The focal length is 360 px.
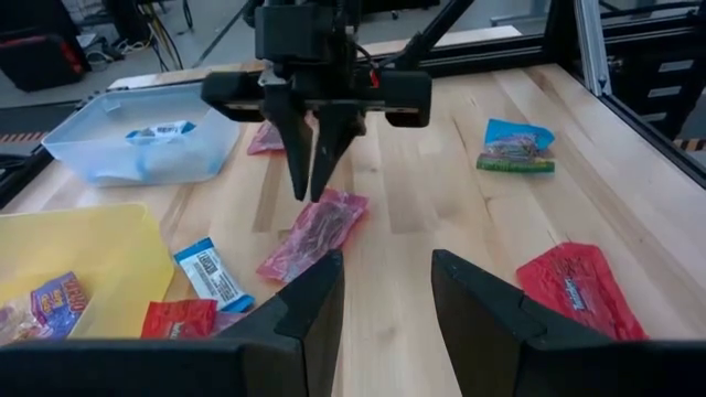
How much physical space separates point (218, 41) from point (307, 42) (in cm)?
383.6

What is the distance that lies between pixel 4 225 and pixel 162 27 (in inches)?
33.54

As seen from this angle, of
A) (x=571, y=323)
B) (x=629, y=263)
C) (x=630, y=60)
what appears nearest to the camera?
(x=571, y=323)

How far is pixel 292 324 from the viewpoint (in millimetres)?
63

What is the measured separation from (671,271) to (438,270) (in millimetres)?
257

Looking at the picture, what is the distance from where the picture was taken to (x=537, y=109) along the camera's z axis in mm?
433

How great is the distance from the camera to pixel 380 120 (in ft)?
1.500

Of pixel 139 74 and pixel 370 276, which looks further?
pixel 139 74

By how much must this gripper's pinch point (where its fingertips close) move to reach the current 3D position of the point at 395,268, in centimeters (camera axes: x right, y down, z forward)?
(2.1, 3.4, 17.6)

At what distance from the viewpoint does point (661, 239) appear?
0.274 meters

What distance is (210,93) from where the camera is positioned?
0.288 m

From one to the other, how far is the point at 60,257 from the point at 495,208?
1.289ft

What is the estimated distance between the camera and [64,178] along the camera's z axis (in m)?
0.445

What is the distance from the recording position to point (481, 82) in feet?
1.648

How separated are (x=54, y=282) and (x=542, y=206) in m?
0.423

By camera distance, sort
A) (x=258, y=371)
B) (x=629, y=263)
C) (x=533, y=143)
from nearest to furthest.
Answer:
(x=258, y=371), (x=629, y=263), (x=533, y=143)

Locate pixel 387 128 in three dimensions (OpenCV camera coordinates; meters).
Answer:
(0.039, -0.091, 0.442)

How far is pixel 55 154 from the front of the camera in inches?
15.15

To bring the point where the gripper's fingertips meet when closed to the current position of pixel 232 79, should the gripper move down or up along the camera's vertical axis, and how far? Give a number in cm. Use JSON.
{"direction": "up", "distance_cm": 11.8}

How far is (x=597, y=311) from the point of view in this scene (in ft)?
0.754

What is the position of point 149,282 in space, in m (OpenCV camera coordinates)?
(-0.158, 0.062, 0.271)

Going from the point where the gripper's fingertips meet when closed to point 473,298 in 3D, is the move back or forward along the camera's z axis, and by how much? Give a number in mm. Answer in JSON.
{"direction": "back", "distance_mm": 34}

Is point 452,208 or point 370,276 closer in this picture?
point 370,276

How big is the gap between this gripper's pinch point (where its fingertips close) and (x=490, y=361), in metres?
0.045

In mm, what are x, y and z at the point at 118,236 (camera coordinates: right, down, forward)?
(-202, 29, 301)

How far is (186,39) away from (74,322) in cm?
403.4

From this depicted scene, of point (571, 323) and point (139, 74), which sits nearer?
point (571, 323)
